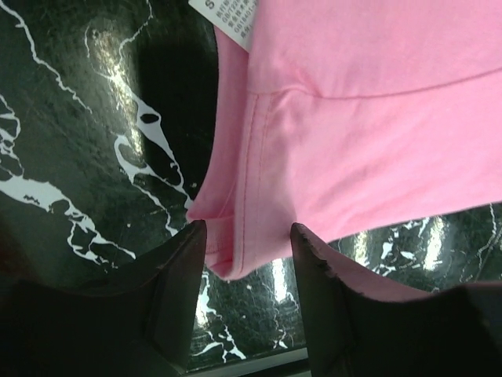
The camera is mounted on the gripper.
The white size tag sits 109 mm from the camera.
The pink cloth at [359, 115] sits 135 mm from the camera.
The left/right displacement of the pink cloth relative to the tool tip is 49 mm to the right.
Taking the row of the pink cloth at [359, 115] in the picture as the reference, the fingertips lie below it.
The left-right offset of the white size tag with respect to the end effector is 5 mm to the left.
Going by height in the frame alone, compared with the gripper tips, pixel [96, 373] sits lower.
